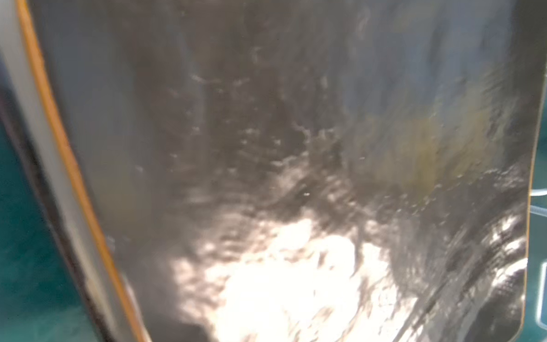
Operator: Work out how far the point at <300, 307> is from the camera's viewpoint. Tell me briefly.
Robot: The camera is 11.6 centimetres from the point at <300, 307>.
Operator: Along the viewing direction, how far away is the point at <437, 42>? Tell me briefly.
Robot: Looks like 14.3 centimetres.
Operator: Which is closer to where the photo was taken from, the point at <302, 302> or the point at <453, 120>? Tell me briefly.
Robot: The point at <302, 302> is nearer the lens.
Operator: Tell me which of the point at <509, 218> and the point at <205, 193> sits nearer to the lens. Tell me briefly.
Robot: Closer: the point at <205, 193>
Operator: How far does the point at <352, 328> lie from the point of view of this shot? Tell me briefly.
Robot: About 13.1 centimetres from the camera.
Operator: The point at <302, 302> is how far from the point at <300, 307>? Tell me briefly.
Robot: My estimate is 0.2 centimetres.
